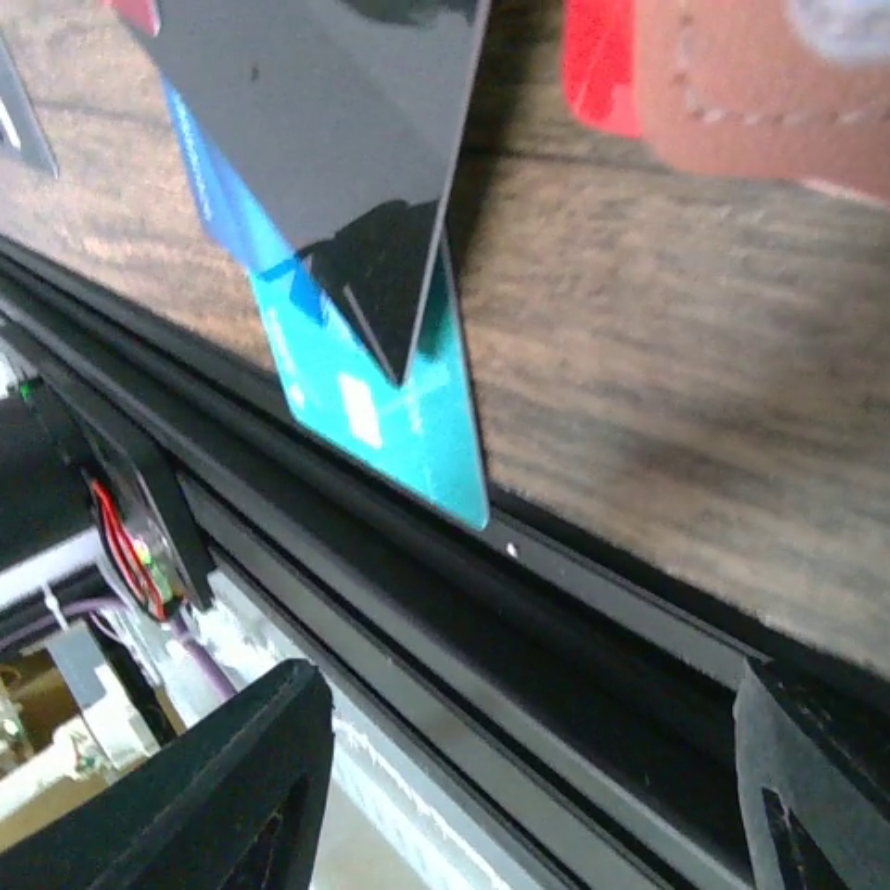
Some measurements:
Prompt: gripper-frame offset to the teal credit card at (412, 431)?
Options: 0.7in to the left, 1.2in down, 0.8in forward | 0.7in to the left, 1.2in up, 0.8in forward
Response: 0.7in to the left, 1.2in up, 0.8in forward

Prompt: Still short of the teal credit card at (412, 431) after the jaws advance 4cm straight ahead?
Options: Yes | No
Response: No

